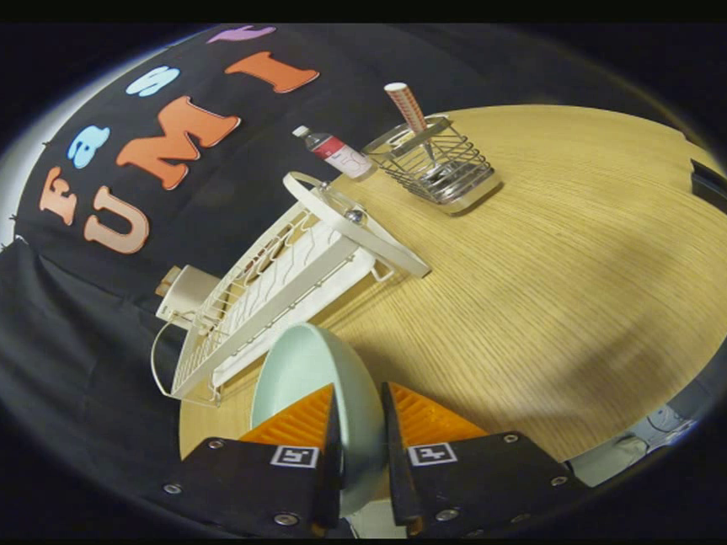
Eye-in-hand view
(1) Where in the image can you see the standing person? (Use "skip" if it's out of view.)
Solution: skip
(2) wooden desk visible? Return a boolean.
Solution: True
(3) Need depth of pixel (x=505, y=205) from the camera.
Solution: 18.6cm.
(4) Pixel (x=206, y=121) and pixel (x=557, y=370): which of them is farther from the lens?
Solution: Pixel (x=206, y=121).
